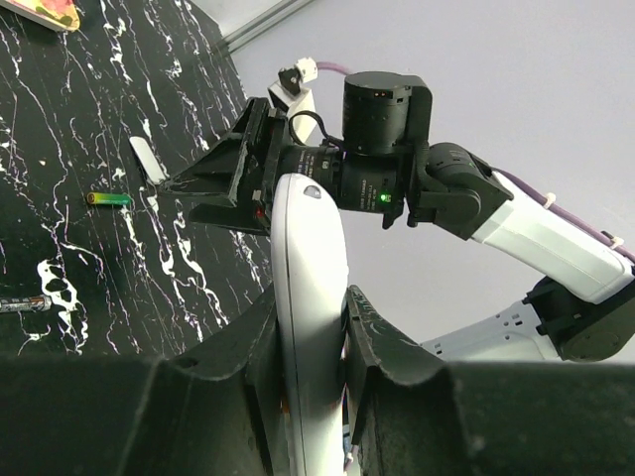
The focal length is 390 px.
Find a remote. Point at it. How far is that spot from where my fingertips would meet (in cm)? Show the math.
Where the fingertips would meet: at (313, 291), depth ≈ 14.9 cm
Remote: at (310, 258), depth ≈ 9.7 cm
Forward = object depth − fingertip depth = 9.7 − 14.9 = -5.2 cm
Right of the fingertips ≈ 0.0 cm
Down from the fingertips ≈ -1.5 cm
Total distance = √(forward² + right² + down²) = √((-5.2)² + 0.0² + (-1.5)²) = 5.4 cm
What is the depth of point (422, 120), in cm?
30.9
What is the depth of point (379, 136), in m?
0.31
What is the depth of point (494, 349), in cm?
46.0
